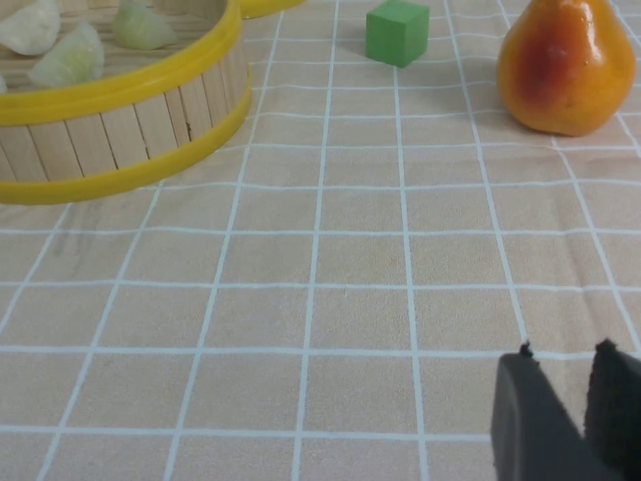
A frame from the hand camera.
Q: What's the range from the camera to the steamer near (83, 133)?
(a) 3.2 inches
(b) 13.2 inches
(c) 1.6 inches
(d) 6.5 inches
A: (b)
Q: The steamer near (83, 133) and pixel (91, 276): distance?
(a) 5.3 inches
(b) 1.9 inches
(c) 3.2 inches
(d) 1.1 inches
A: (c)
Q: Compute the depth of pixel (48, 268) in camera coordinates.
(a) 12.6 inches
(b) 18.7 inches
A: (a)
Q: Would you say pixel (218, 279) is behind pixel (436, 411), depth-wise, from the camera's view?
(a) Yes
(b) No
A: (a)
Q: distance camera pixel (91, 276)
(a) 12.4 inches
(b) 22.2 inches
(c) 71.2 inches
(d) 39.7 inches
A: (a)
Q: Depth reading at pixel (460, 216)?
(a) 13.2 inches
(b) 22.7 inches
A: (a)
